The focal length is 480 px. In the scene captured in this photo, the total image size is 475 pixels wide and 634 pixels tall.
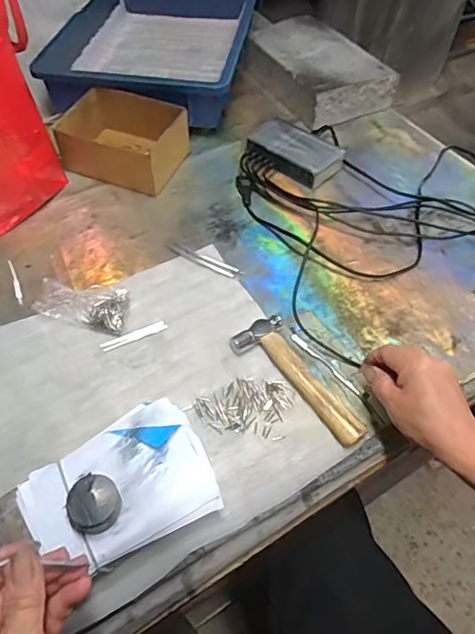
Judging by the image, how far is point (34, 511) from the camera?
370 mm

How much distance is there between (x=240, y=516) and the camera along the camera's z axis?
40.5cm

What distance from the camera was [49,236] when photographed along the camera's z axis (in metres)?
0.59

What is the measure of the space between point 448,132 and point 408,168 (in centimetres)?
105.3

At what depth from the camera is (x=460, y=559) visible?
87.5cm

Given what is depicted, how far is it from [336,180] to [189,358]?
1.113 ft

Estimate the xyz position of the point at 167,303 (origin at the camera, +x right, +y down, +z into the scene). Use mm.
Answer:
(-79, -15, 534)

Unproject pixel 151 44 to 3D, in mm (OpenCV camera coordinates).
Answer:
(-156, -492, 840)

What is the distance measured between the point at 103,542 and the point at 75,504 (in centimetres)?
3.7

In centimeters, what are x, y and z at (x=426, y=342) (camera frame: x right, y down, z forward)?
(20.2, 2.7, 51.7)

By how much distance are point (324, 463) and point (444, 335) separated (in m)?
0.20

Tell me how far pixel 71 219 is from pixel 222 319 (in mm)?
245

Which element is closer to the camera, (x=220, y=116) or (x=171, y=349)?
(x=171, y=349)

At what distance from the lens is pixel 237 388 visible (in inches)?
18.94

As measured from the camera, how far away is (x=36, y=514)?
0.37 meters

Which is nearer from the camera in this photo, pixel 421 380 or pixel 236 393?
pixel 421 380

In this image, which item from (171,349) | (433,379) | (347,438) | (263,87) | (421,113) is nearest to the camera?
(433,379)

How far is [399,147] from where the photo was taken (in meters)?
0.72

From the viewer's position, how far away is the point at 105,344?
50.1cm

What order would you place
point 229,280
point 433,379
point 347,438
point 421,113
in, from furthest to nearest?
1. point 421,113
2. point 229,280
3. point 347,438
4. point 433,379

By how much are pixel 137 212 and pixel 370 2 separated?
3.947 feet

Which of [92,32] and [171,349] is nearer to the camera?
[171,349]

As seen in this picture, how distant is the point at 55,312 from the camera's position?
508mm
